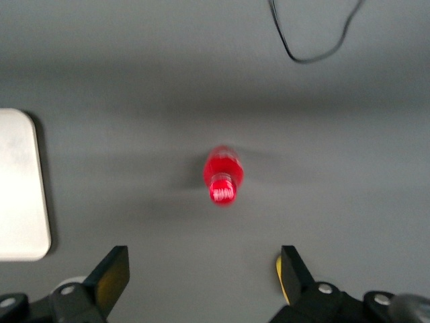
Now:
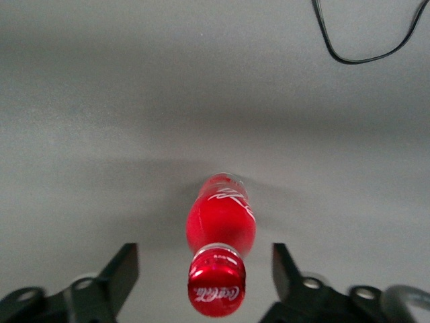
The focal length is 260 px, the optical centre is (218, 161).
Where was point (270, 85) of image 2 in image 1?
[250, 82]
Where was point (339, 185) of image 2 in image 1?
[303, 148]
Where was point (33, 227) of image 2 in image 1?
[93, 193]
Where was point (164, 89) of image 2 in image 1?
[176, 90]
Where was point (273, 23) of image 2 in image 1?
[249, 37]
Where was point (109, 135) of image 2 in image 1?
[140, 125]
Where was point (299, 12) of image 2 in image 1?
[267, 28]
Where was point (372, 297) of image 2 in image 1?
on the gripper
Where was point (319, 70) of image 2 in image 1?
[283, 69]
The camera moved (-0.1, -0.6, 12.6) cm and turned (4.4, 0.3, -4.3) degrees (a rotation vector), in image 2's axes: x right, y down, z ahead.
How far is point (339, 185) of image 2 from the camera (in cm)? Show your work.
Same point in image 1: (303, 148)
Lens distortion: small
Without the rotation = (303, 148) rotated by (-4.4, -0.3, 4.3) degrees = (301, 174)
Shift in x = 301 - 339 = -38 px
Pixels from centre = 301 - 218 = 83 px
Depth = (focal length * move right - pixels from centre * move ahead) / shift = (260 * (-0.1) - 83 * 12.6) / (-38) = (-26 - 1045.8) / (-38) = -1071.8 / (-38) = 28.2 cm
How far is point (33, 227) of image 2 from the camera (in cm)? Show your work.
Same point in image 1: (93, 193)
Lens distortion: small
Without the rotation = (93, 193) rotated by (-4.4, -0.3, 4.3) degrees = (87, 204)
Shift in x = 87 - 33 = 54 px
Pixels from centre = 87 - 218 = -131 px
Depth = (focal length * move right - pixels from centre * move ahead) / shift = (260 * (-0.1) - (-131) * 12.6) / 54 = (-26 - (-1650.6)) / 54 = 1624.6 / 54 = 30.1 cm
